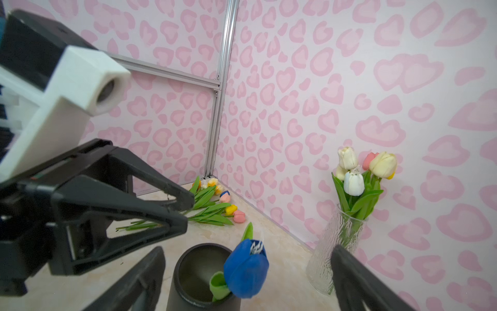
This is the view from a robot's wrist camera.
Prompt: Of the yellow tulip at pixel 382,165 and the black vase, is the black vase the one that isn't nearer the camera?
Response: No.

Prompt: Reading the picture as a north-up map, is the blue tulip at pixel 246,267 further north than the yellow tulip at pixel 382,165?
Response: No.

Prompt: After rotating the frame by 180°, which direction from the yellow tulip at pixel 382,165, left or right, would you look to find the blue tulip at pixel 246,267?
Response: Right.

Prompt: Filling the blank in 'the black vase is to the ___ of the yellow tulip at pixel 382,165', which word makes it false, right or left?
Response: Right.

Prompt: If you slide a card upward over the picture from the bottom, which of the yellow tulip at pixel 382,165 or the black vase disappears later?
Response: The yellow tulip.

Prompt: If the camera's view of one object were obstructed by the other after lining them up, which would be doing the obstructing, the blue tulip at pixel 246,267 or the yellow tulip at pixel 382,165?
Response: The blue tulip.

